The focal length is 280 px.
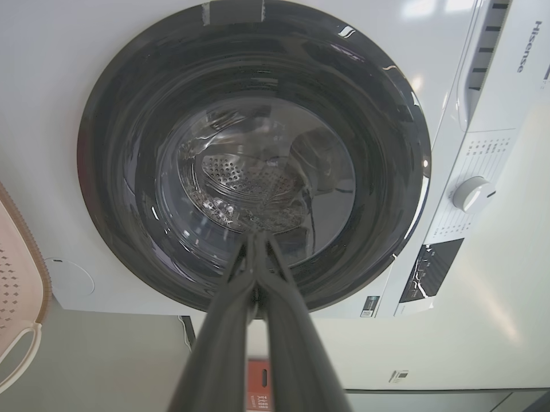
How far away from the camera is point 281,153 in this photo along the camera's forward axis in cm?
40.9

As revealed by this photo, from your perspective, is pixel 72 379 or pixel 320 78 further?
pixel 72 379

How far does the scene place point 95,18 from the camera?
11.13 inches

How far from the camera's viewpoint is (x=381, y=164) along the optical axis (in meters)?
0.370

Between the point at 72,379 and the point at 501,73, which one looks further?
the point at 72,379

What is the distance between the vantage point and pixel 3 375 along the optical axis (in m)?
0.348

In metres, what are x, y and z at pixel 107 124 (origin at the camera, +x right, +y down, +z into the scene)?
(-0.207, -0.100, 0.327)

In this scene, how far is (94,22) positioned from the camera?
285 mm

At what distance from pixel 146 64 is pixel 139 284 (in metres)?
0.388

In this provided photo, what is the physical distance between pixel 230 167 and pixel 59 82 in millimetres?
240

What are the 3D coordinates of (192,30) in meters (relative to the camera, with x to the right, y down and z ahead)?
(-0.086, -0.183, 0.279)

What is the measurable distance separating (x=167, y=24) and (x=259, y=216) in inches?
11.78

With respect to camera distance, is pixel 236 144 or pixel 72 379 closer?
pixel 236 144

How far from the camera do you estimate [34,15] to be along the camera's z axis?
0.278m

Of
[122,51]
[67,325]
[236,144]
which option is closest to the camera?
[122,51]

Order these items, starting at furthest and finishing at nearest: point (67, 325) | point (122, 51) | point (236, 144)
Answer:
point (67, 325) → point (236, 144) → point (122, 51)

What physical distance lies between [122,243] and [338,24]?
399 mm

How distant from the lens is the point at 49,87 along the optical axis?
31.9cm

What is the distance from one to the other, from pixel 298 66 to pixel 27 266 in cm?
46.2

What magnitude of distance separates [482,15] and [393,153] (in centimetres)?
17.1

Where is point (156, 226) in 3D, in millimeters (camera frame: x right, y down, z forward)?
(-178, 32, 406)

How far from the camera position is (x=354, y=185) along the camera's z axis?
0.404m

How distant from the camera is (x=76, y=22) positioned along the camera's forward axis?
284 mm
